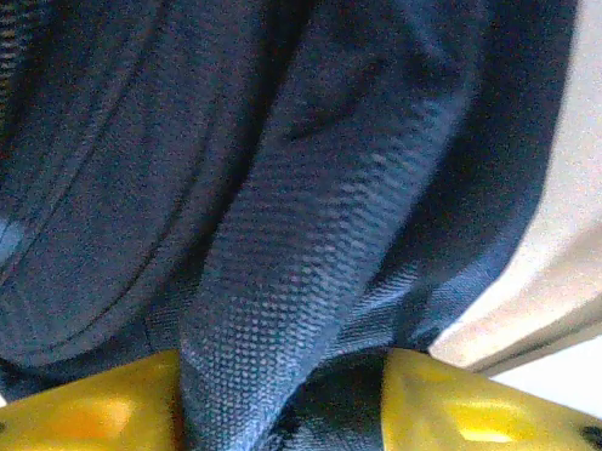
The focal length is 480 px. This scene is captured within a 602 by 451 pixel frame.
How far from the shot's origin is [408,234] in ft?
0.292

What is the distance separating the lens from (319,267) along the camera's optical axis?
0.234ft

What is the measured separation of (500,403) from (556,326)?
0.044m

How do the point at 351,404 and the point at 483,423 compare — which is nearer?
the point at 483,423

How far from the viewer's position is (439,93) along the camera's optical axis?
0.228ft

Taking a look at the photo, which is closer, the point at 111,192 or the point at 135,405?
the point at 135,405

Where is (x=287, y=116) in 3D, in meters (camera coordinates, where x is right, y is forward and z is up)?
(-0.002, 0.074, 0.017)

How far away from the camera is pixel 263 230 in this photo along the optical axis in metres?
0.073

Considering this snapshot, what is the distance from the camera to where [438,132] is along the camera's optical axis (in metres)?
0.072

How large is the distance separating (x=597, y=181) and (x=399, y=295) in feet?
0.140

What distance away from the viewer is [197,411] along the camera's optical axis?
0.251 feet

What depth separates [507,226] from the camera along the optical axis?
0.091m

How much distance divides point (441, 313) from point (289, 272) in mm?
44

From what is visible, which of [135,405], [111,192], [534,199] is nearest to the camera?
[135,405]

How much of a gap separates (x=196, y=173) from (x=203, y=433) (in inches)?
2.01

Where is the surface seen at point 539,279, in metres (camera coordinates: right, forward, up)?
(0.051, 0.105, -0.012)

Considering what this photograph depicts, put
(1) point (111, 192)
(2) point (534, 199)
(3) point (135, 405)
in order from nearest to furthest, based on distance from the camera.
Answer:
(3) point (135, 405)
(2) point (534, 199)
(1) point (111, 192)

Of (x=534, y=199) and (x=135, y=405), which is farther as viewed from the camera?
(x=534, y=199)

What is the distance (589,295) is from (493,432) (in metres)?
0.043

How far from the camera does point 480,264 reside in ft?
0.306

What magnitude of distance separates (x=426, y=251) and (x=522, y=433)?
0.033 meters

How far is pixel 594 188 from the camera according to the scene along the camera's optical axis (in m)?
0.091

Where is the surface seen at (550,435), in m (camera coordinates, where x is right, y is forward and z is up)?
(0.033, 0.065, -0.028)
